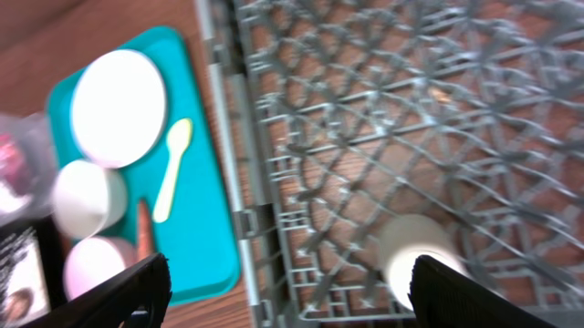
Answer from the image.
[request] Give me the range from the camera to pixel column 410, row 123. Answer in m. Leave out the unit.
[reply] 0.334
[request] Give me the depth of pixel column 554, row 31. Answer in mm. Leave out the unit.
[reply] 289
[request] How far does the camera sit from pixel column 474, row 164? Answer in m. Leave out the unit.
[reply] 0.310
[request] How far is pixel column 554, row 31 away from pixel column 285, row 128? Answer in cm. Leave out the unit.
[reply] 29.7
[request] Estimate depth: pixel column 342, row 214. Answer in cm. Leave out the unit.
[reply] 36.5
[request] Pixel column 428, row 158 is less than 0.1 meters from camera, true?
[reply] Nope
